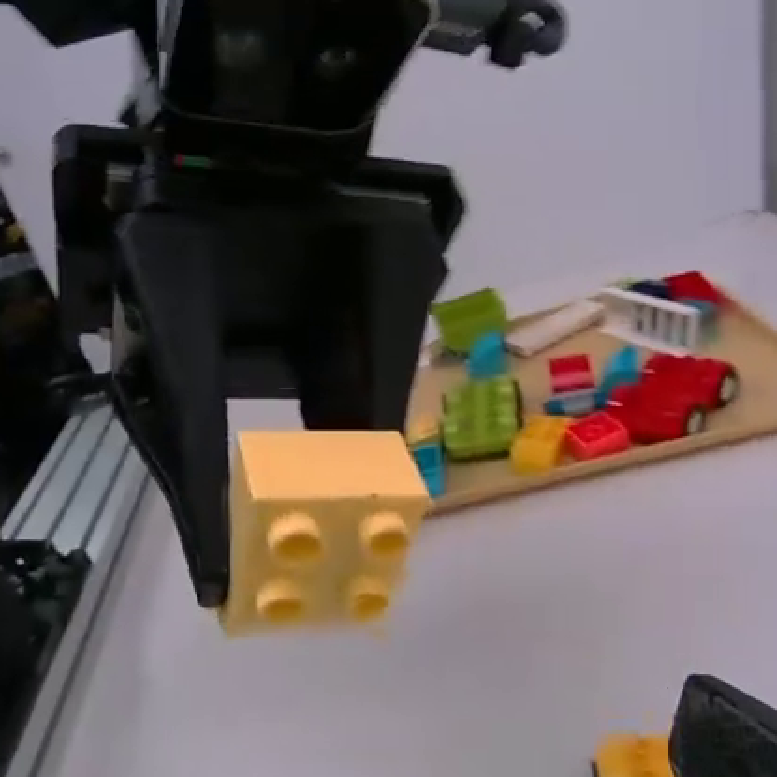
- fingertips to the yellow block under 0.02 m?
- No
